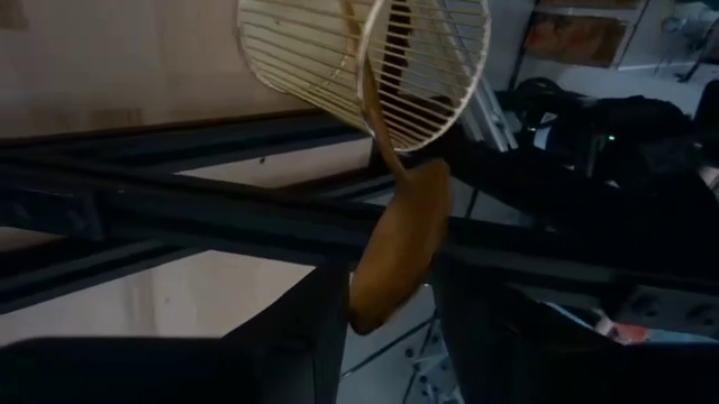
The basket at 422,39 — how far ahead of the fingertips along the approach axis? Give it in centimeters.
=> 17.1cm.
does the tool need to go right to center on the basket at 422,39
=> Yes.
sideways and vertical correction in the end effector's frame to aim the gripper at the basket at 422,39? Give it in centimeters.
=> 3.0cm to the right, then 7.7cm up.
